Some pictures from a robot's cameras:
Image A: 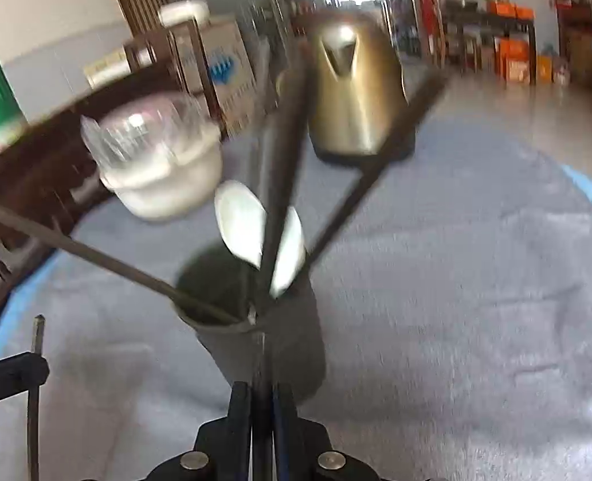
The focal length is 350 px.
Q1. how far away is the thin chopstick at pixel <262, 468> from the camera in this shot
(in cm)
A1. 10.1cm

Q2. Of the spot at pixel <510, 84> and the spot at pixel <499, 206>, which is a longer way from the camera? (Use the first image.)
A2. the spot at pixel <510, 84>

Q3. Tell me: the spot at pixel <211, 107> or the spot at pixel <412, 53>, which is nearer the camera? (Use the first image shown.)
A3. the spot at pixel <211, 107>

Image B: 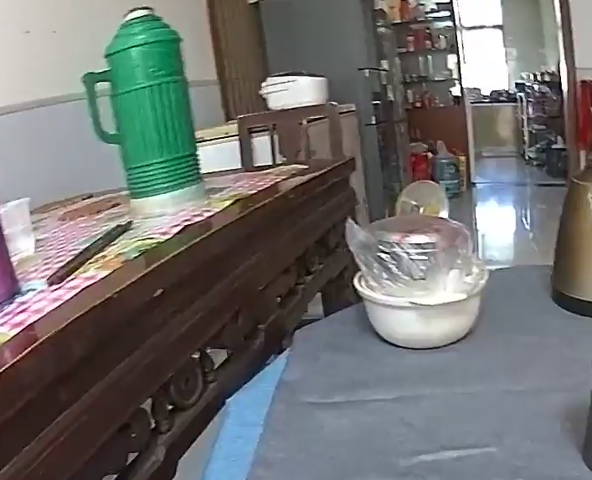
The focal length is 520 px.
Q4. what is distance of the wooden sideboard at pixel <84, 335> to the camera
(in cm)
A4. 39.9cm

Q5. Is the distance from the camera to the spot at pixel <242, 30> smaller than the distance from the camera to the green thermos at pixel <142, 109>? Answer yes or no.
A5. no

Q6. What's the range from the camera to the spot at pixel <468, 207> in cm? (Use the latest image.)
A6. 390.1cm

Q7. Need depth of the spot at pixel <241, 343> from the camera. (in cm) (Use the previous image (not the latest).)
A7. 17.1cm

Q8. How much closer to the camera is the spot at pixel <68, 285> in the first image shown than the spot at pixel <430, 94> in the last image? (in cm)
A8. 425.8cm

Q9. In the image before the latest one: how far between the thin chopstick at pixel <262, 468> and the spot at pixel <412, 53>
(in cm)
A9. 487.8cm

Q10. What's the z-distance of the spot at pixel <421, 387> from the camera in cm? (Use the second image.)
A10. 56.3cm

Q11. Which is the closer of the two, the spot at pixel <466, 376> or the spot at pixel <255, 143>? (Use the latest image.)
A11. the spot at pixel <466, 376>

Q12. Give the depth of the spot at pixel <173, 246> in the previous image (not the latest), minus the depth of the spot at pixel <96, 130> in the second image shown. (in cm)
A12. -34.8cm

